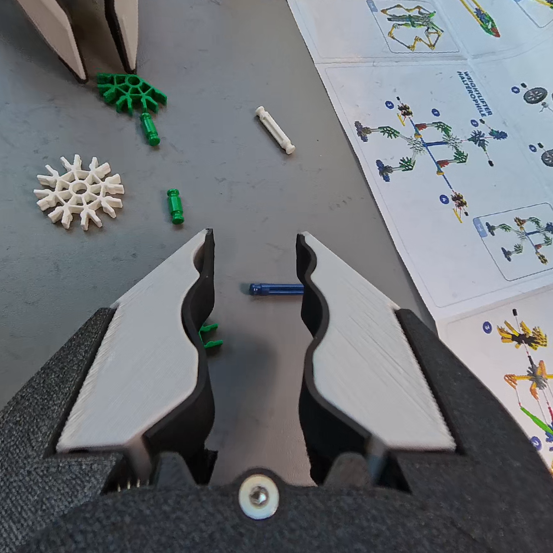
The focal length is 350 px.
Estimate the camera's range to the surface at [139, 98]. Report lengths in centimetres. Number only.
18.6

how much deeper in the frame is the surface at [351, 143] than the surface at [200, 180]
Report lengths in centimetres. Number only.
4.1

Can you tell how far the surface at [269, 220] is from the camera (centimetres)? Number only.
19.0

Depth estimate for the surface at [112, 231], please. Report lengths in centimetres. Number only.
16.3

Tell me how far into the scene the surface at [325, 186] sits, measured from the camera. Report lengths in centimetres. Number only.
20.9

Camera-to-surface at [333, 204] range (centimetres)? Number only.
20.6

what is distance between the surface at [112, 231] and the surface at [325, 186]
Report lengths in centimetres. Number only.
12.2

I need the actual distance from the surface at [351, 143] to the surface at [269, 220], not the on-screen one. Report lengths in centimetres. Number only.
8.3

